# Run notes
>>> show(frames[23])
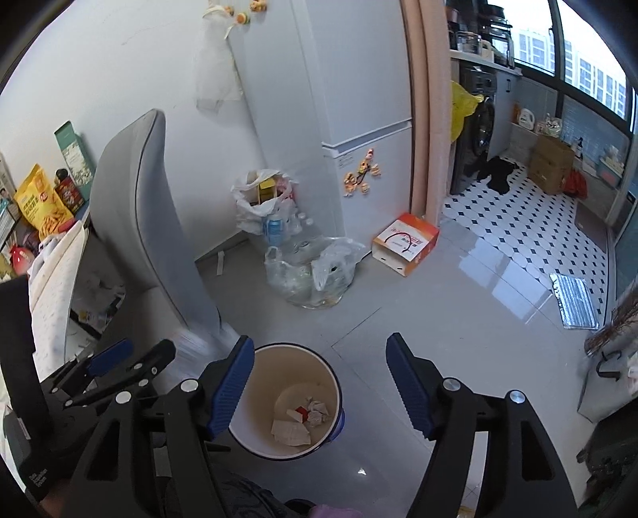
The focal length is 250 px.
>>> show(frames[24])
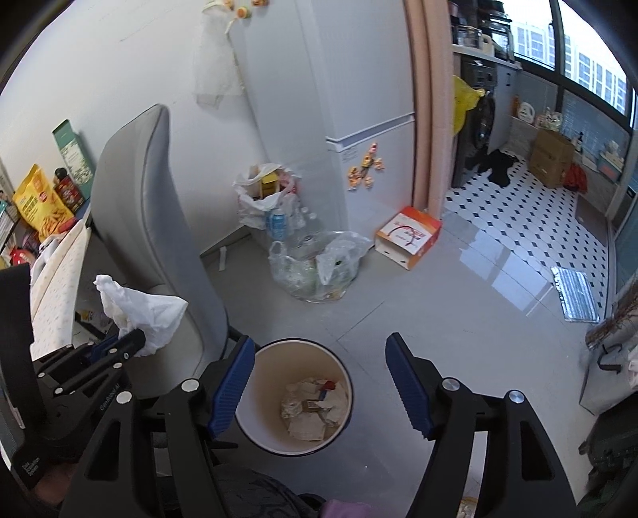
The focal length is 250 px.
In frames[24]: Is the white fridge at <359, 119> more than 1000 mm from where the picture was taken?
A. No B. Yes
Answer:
A. No
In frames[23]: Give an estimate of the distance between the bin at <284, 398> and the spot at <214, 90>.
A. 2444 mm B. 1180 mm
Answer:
B. 1180 mm
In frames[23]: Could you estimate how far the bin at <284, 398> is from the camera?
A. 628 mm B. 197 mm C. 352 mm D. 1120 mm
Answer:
A. 628 mm
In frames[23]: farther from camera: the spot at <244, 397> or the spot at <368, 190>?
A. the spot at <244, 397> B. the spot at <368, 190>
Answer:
B. the spot at <368, 190>
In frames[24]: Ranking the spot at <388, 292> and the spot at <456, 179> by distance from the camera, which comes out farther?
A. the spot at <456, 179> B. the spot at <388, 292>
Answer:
A. the spot at <456, 179>
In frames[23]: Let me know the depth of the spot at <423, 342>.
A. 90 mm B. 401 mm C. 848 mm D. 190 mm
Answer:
C. 848 mm
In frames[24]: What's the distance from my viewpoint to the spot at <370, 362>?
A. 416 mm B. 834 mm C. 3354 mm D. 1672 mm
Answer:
B. 834 mm
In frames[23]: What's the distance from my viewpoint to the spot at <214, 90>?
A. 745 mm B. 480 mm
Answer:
A. 745 mm
